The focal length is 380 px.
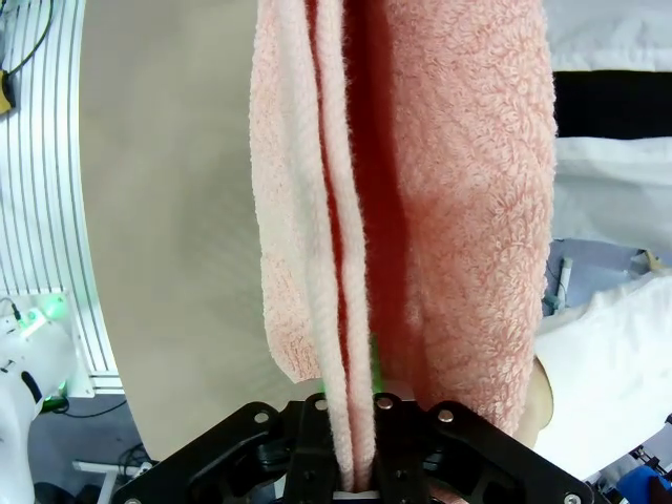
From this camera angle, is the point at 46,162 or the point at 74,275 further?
the point at 74,275

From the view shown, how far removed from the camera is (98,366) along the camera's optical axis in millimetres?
657

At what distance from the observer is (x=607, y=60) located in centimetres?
30.5

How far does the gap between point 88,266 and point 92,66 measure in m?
0.367

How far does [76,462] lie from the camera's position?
152.9 cm

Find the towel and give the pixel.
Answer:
(473, 210)

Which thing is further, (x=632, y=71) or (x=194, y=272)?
(x=194, y=272)

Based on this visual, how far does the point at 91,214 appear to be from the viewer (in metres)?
0.459

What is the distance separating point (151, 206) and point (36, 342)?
0.374m

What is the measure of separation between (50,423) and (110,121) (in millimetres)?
1922

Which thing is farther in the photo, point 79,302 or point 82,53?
point 79,302

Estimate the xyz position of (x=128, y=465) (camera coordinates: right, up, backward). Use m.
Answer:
(-1.110, -1.102, -1.594)

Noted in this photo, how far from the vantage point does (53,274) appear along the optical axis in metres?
0.590

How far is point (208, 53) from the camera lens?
0.437m

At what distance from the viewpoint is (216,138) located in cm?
47.3

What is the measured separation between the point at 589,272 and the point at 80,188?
232.6 cm

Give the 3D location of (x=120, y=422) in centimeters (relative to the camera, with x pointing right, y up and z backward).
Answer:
(-107.6, -81.3, -154.7)

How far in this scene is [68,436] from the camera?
4.948 ft
